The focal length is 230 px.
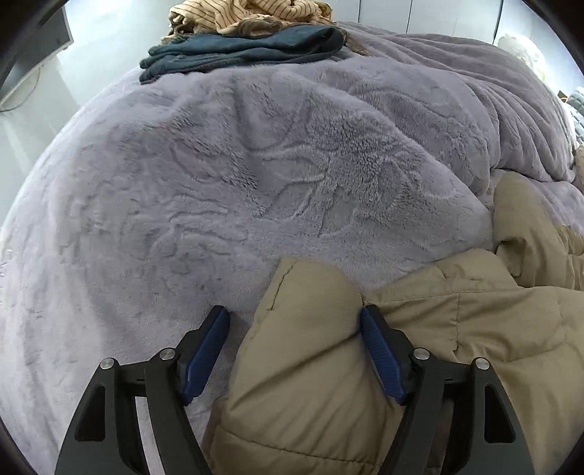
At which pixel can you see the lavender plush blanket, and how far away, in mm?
[218,175], 98 mm

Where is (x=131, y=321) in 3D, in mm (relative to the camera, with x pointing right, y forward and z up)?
(-81, 86, -36)

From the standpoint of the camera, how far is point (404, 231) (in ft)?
0.369

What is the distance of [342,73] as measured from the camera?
0.111m

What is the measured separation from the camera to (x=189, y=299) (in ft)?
0.294

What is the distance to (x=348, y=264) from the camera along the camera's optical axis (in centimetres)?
11.2

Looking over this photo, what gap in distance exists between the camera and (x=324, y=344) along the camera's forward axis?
88mm

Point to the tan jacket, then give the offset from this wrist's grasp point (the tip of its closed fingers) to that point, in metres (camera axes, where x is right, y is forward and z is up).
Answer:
(313,365), offset (0.008, -0.047, -0.013)

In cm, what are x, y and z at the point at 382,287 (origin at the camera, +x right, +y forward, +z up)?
(4.7, 11.3, -2.0)

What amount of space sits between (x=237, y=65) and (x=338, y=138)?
0.357m

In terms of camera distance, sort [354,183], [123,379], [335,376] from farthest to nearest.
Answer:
[354,183], [335,376], [123,379]

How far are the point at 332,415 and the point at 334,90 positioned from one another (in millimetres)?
157

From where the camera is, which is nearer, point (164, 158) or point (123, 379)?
point (123, 379)

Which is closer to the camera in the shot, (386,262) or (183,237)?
(183,237)

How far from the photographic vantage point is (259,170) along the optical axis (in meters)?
0.103

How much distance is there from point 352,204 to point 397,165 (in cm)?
3.2

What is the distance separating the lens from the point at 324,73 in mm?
110

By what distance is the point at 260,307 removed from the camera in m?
0.095

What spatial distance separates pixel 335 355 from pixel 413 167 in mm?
100
